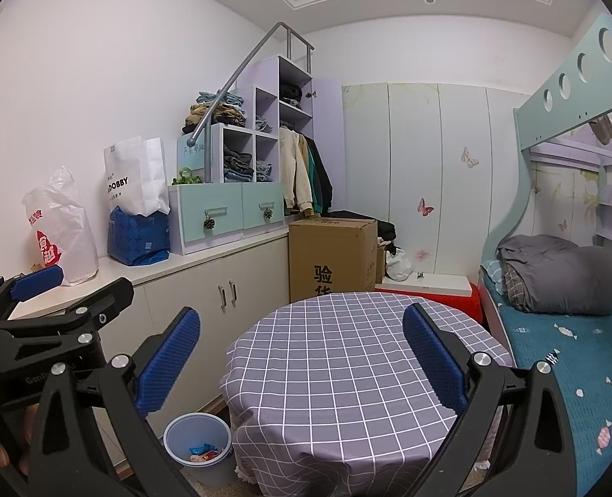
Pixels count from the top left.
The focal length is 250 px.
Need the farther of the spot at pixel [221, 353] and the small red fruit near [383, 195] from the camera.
Not visible

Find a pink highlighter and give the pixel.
Not in the image

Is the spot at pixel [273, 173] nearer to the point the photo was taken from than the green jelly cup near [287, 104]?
Green jelly cup not visible

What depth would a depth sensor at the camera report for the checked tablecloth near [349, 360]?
17.8 in

